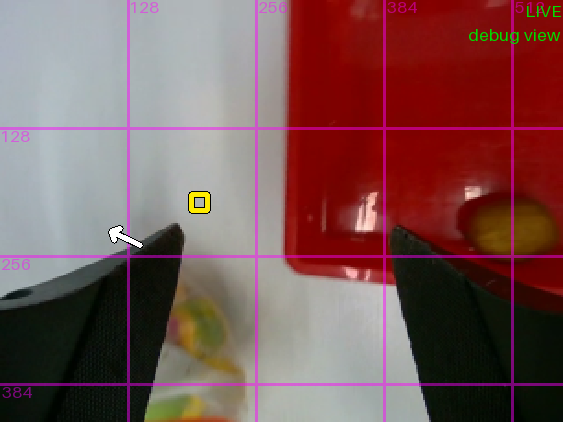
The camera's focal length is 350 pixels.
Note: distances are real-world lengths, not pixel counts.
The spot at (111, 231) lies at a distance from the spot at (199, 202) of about 15.2 centimeters.
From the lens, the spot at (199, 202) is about 45.0 centimeters away.
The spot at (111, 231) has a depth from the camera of 49.3 centimeters.
